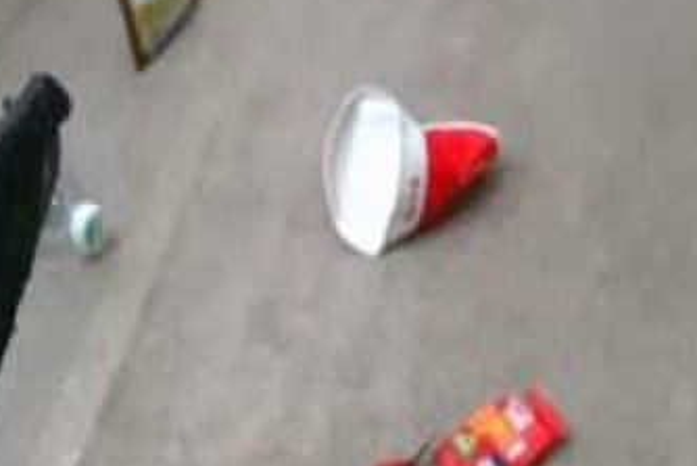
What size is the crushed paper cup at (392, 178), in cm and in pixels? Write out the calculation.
True size ≈ 11.5 cm
Edges: (325, 156), (461, 201)
Apparent size = √((461 − 325)² + (201 − 156)²) = 143 px
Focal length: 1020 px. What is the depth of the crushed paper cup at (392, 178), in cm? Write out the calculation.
Depth = focal length × true size ÷ apparent size = 1020 × 11.5 ÷ 143 = 82.0 cm
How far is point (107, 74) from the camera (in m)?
1.112
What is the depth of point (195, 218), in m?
0.888
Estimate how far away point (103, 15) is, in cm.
121.8
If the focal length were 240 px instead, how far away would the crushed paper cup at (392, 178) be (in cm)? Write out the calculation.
Depth = focal length × true size ÷ apparent size = 240 × 11.5 ÷ 143 = 19.3 cm
